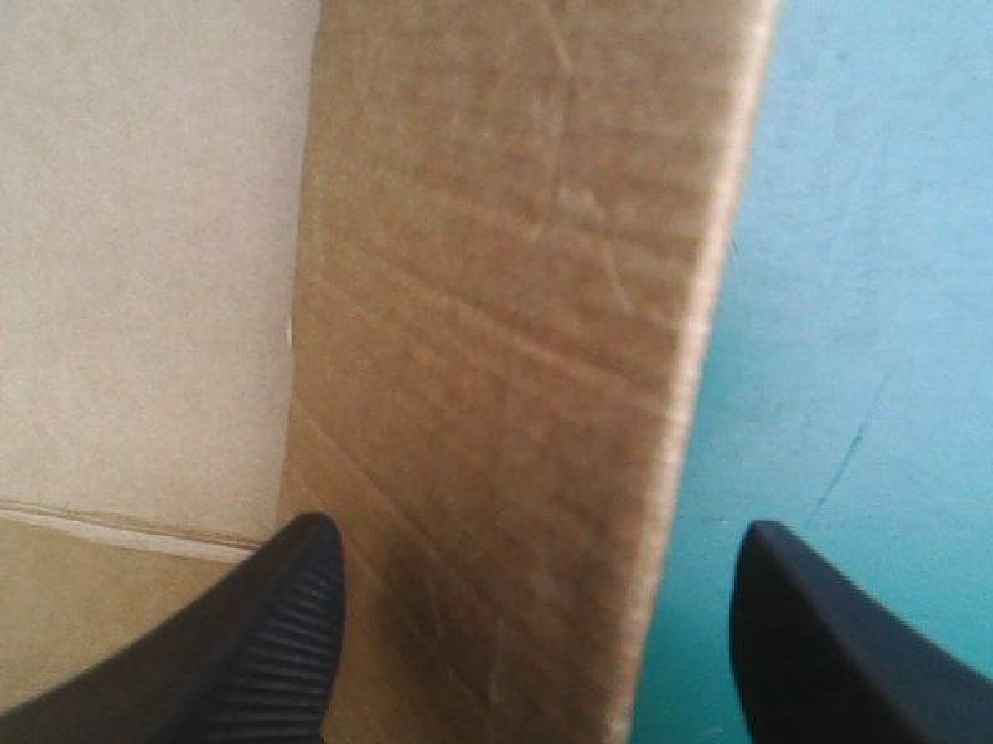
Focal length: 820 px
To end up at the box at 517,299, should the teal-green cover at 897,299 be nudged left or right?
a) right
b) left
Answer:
b
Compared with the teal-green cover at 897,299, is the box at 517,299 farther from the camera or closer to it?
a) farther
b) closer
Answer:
b
